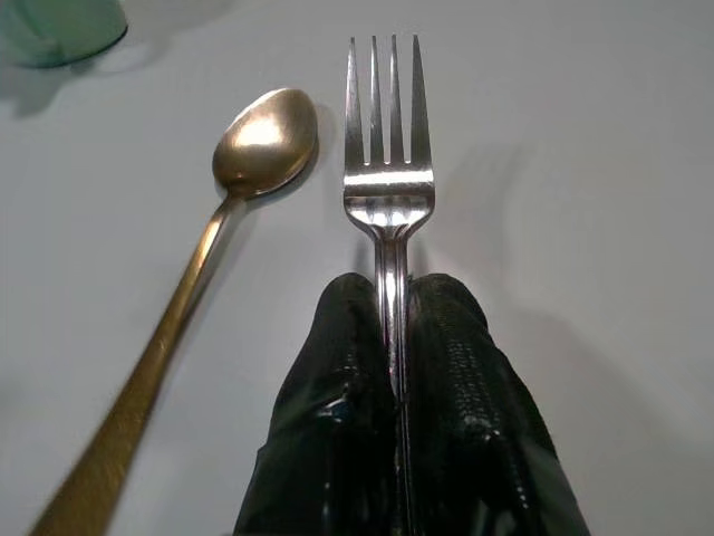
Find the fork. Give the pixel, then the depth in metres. <387, 168>, 0.123 m
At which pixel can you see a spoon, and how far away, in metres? <264, 145>, 0.172 m
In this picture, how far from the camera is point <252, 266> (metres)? Its depth is about 0.146 m.
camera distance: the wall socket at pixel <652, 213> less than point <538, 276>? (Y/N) No wall socket in view, so I can't say.
